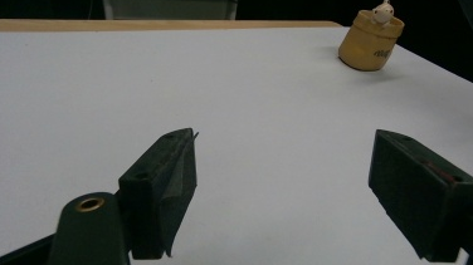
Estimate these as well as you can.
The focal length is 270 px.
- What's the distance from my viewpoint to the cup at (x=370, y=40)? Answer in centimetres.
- ~42.1 centimetres
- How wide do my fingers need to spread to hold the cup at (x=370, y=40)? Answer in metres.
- ~0.073 metres
